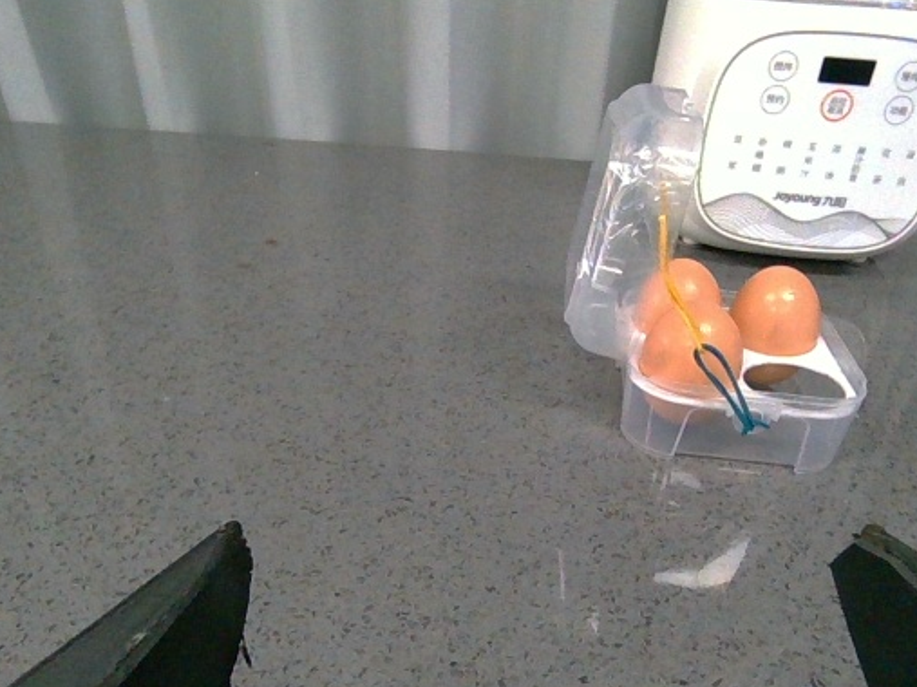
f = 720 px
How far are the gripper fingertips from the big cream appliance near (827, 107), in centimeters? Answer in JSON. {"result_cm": 44.9}
